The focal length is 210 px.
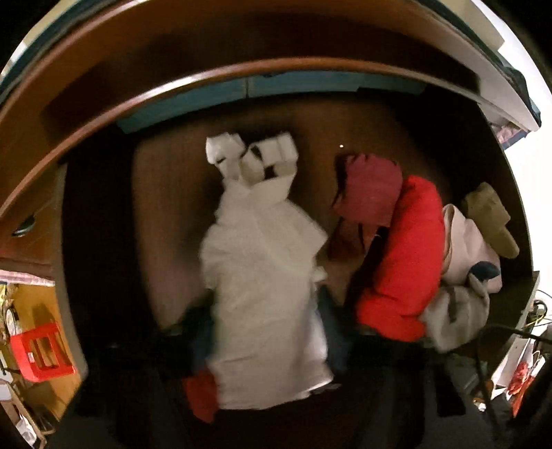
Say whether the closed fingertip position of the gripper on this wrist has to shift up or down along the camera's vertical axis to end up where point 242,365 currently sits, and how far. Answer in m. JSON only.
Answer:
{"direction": "down", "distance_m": 0.028}

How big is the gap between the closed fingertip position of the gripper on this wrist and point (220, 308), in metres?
0.042

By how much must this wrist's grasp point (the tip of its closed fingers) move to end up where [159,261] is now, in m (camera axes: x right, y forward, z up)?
(-0.079, 0.004, 0.016)

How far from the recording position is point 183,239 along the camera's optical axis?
136mm

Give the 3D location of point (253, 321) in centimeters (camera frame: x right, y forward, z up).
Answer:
(-0.9, 9.5, -4.1)

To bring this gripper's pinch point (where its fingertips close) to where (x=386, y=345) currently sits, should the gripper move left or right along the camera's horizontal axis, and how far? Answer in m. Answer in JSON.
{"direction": "right", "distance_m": 0.039}

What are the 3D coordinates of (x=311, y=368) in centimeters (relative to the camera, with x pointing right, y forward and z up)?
(2.0, 9.1, -6.7)

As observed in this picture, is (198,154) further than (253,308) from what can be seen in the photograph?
Yes

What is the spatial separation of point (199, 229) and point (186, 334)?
0.079 m

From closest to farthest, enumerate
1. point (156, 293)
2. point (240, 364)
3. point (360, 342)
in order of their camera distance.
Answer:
point (360, 342) → point (240, 364) → point (156, 293)

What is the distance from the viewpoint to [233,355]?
0.090 meters

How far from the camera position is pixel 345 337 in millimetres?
68

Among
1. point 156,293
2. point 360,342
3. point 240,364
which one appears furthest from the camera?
point 156,293

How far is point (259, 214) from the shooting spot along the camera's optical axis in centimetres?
10.4

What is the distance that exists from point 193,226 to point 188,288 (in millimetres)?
43

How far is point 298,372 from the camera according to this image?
90 millimetres

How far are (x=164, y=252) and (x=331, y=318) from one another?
11.6 cm

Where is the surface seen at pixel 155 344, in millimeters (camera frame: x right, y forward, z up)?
(-43, 62, -40)

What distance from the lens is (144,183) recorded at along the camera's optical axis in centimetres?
14.2

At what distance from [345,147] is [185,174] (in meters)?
0.126

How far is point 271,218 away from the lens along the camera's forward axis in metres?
0.104

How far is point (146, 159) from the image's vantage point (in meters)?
0.146

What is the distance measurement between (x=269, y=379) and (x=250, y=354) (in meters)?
0.017

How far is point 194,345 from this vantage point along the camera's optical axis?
7.2 centimetres

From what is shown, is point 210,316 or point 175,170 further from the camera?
point 175,170

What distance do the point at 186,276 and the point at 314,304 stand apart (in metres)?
0.088

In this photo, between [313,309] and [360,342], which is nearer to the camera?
[360,342]
